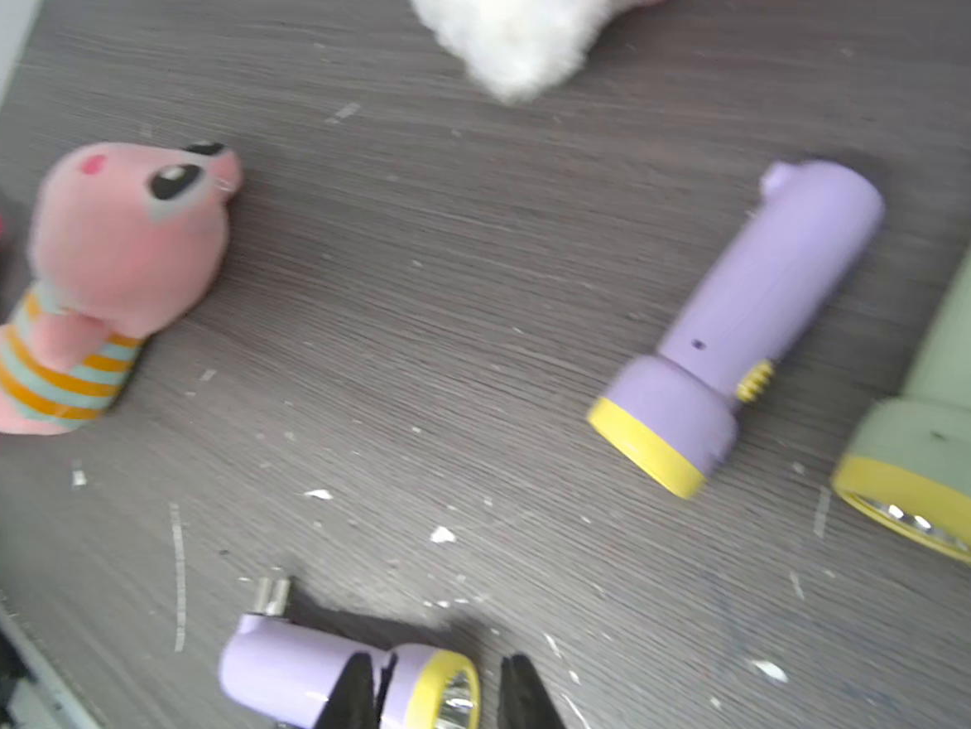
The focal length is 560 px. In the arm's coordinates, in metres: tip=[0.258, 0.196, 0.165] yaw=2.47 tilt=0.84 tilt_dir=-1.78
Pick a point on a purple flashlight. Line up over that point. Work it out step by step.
Purple flashlight: at (664, 411)
Where the gripper would land: (618, 590)
Error right in the image ≈ 0.028 m
Error up in the image ≈ 0.060 m
Image right, in the arm's axes = (cos(yaw), sin(yaw)) = (cos(2.47), sin(2.47)) = (-0.783, 0.622)
Image up, in the arm's axes = (-sin(yaw), cos(yaw)) = (-0.622, -0.783)
Move = error right × image right + error up × image up = 0.028 × (-0.783, 0.622) + 0.060 × (-0.622, -0.783) = (-0.059, -0.030) m
Target = tip + move = (0.258, 0.196) + (-0.059, -0.030) = (0.199, 0.166) m
Length of the move = √((-0.059)² + (-0.030)²) = 0.066 m
Lined up before the move (within 0.02 m)? 0.066 ≥ 0.02, so no
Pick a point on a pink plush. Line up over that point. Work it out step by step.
Pink plush: at (128, 221)
Where the gripper would land: (618, 590)
Error right in the image ≈ -0.225 m
Error up in the image ≈ 0.167 m
Image right, in the arm's axes = (cos(yaw), sin(yaw)) = (cos(2.47), sin(2.47)) = (-0.783, 0.622)
Image up, in the arm's axes = (-sin(yaw), cos(yaw)) = (-0.622, -0.783)
Move = error right × image right + error up × image up = -0.225 × (-0.783, 0.622) + 0.167 × (-0.622, -0.783) = (0.072, -0.271) m
Target = tip + move = (0.258, 0.196) + (0.072, -0.271) = (0.330, -0.075) m
Length of the move = √(0.072² + (-0.271)²) = 0.280 m
Lined up before the move (within 0.02 m)? 0.280 ≥ 0.02, so no
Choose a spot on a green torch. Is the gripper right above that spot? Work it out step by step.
Green torch: at (945, 473)
Where the gripper would land: (618, 590)
Error right in the image ≈ 0.100 m
Error up in the image ≈ 0.038 m
Image right, in the arm's axes = (cos(yaw), sin(yaw)) = (cos(2.47), sin(2.47)) = (-0.783, 0.622)
Image up, in the arm's axes = (-sin(yaw), cos(yaw)) = (-0.622, -0.783)
Move = error right × image right + error up × image up = 0.100 × (-0.783, 0.622) + 0.038 × (-0.622, -0.783) = (-0.102, 0.032) m
Target = tip + move = (0.258, 0.196) + (-0.102, 0.032) = (0.156, 0.228) m
Length of the move = √((-0.102)² + 0.032²) = 0.107 m
Lined up (within 0.02 m)? 0.107 ≥ 0.02, so no
